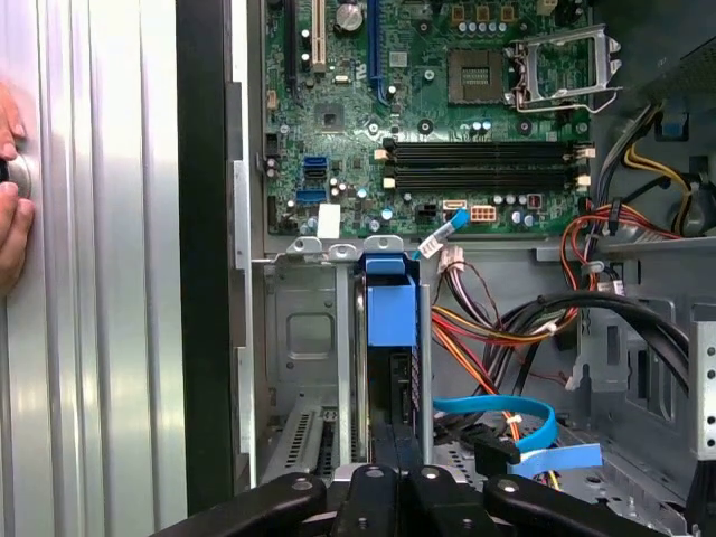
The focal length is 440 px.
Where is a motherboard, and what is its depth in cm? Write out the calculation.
Location: (398, 125)
Edge pixels: (266, 119), (589, 119)
Span in the image = 589 - 266 = 323 px
Actual span ~ 24.2 cm
Distance = focal length * actual span / span in the image = 440 * 24.2 / 323 = 33.0 cm
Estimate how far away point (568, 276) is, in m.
0.323
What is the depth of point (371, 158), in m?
0.331
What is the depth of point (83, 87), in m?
0.346
